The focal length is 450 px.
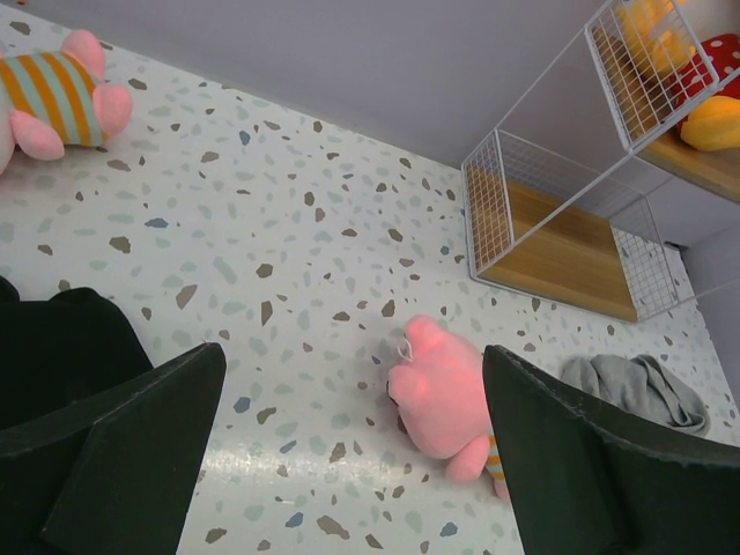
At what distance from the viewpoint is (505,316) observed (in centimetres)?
57.4

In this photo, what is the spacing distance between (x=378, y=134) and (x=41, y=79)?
1.251 ft

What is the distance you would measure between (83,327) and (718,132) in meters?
0.541

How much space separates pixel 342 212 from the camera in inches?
20.98

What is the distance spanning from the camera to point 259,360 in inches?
16.19

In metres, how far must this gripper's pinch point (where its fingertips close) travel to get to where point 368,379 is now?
0.311

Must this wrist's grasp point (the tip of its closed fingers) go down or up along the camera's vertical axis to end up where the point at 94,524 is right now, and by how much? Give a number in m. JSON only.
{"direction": "down", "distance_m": 0.018}

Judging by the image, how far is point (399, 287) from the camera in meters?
0.520

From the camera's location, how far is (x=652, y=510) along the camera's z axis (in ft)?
0.197

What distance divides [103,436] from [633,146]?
432 mm

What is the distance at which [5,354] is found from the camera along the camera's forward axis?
0.919 feet

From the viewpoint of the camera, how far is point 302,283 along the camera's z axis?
1.532 feet

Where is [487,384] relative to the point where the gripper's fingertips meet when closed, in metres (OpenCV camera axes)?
(0.043, 0.008, -0.005)

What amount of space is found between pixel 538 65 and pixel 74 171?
0.517 m

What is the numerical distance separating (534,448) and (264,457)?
32.4 centimetres

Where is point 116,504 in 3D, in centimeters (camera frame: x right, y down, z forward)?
(-5.0, 4.3, 8.5)

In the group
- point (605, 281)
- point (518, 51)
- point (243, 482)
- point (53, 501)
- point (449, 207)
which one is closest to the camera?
point (53, 501)

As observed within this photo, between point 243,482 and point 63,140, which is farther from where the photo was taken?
point 63,140

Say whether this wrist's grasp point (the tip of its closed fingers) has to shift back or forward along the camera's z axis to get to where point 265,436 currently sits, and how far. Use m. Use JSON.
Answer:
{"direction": "forward", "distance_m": 0.236}

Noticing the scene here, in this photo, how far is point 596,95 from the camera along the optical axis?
0.574m

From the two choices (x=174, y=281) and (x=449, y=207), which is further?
(x=449, y=207)

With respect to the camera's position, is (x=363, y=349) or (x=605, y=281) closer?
(x=363, y=349)

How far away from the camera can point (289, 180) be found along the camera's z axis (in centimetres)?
51.9

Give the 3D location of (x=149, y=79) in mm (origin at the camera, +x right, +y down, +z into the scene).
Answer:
(-254, -226, 498)

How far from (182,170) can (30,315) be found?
0.217 m

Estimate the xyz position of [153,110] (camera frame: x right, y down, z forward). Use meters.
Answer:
(-0.242, -0.184, 0.481)

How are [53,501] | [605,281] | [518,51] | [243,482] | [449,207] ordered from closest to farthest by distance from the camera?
[53,501] → [243,482] → [518,51] → [449,207] → [605,281]
